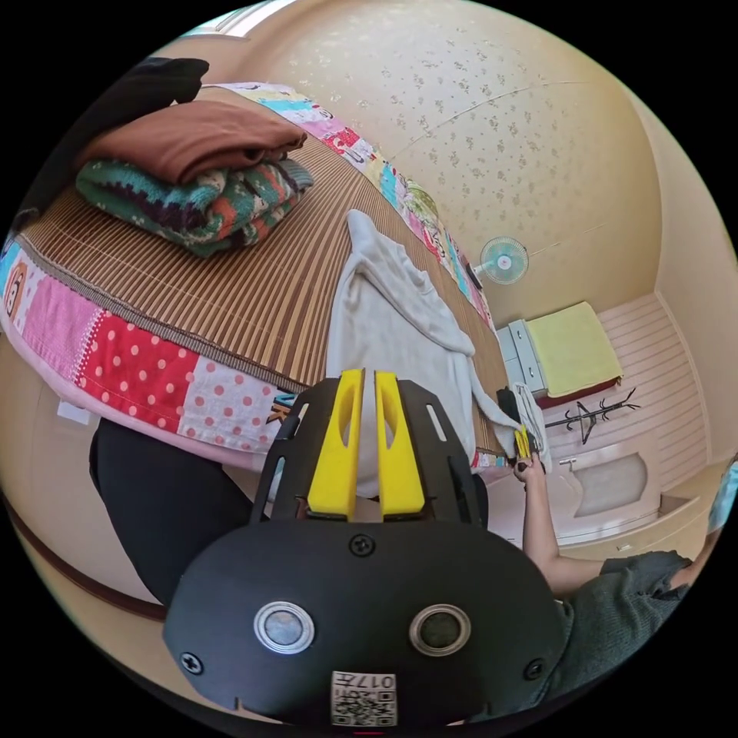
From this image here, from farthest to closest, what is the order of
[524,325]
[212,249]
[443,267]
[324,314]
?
[524,325]
[443,267]
[324,314]
[212,249]

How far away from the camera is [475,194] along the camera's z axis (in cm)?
115.7

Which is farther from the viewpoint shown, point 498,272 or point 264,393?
point 498,272

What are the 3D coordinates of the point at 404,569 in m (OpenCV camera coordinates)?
(0.008, 0.047, 0.041)

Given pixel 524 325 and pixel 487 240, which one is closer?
pixel 487 240

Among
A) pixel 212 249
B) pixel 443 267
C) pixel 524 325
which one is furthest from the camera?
pixel 524 325

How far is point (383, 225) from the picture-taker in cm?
60.9

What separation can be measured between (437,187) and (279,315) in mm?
1701

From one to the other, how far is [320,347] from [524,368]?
244.2 centimetres

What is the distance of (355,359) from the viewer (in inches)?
12.71

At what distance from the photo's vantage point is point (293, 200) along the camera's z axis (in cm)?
27.5

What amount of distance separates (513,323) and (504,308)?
27.8 cm

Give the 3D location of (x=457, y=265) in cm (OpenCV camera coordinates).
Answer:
(56.5, -73.9, 126.7)

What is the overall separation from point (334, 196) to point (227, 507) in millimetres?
662

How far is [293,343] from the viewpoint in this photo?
25.2cm

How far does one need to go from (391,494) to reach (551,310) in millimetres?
2938

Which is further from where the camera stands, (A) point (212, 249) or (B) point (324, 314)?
(B) point (324, 314)

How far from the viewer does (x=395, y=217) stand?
727mm

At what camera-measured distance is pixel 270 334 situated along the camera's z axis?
0.760ft

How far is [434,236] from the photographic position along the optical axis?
3.629ft

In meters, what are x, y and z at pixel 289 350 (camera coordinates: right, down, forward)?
(-0.098, -0.031, 0.245)

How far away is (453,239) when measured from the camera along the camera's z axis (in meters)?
1.53

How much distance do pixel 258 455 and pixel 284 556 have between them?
22.5 centimetres
